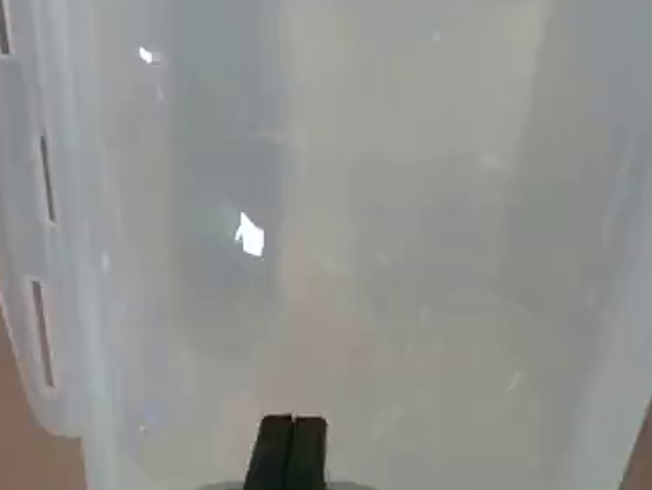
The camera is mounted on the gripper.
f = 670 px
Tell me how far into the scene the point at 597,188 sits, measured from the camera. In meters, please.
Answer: 0.266 m
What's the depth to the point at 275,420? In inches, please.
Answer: 5.7 in
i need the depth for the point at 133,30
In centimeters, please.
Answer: 24.3 cm
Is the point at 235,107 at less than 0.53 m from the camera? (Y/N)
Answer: Y
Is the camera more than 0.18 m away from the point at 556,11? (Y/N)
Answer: Y
